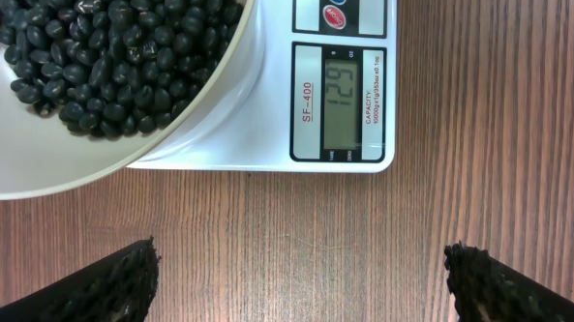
Q: From the wrist camera, does the white bowl seen at (52, 161) show up left or right of the gripper? Tell me briefly.
A: left
Q: Say how far the tool tip is from the white scale seen at (311, 124). Tell me briefly.
A: The fingertips are 96 mm from the white scale seen at (311, 124).
Q: Is the white bowl seen at (52, 161) still farther away than 75 mm along the line the tool tip is pointing?
A: No.
